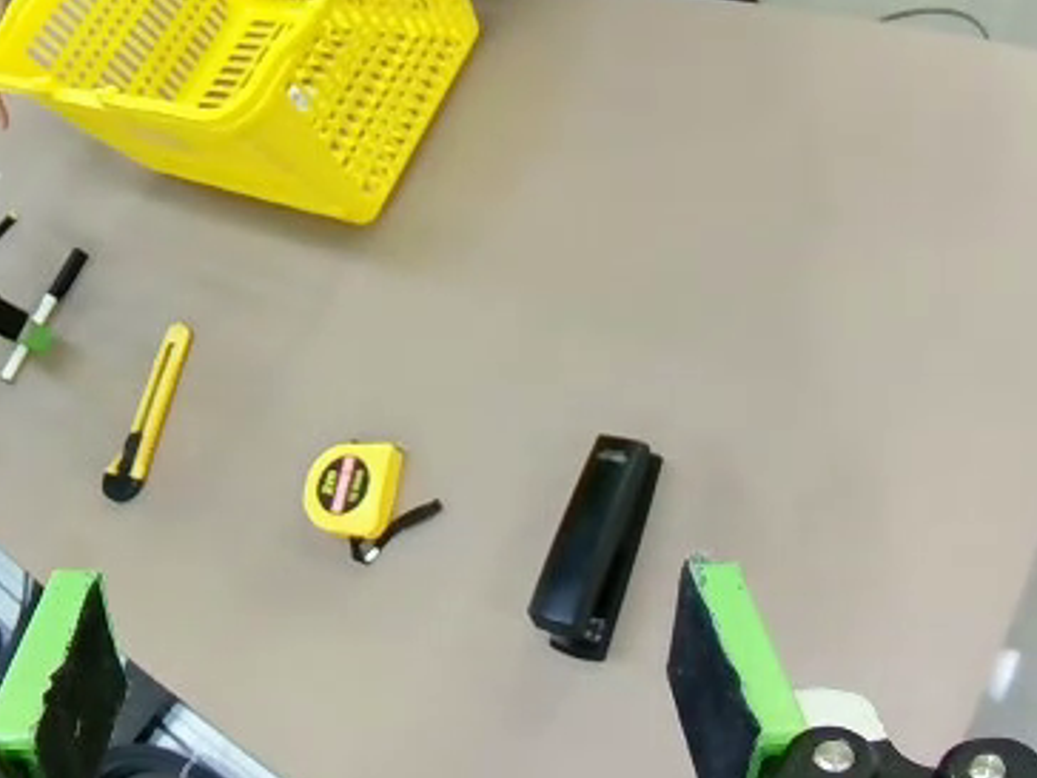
I'm curious how long the black stapler is. Measure in inches. Number only.
=> 4.6
Please work out how wide the black stapler is. Measure in inches. Number only.
=> 1.7
Which one's further back, the round yellow tape measure or the yellow basket?
=> yellow basket
What's the distance from my viewpoint to the black stapler, in inches? Number only.
=> 19.7
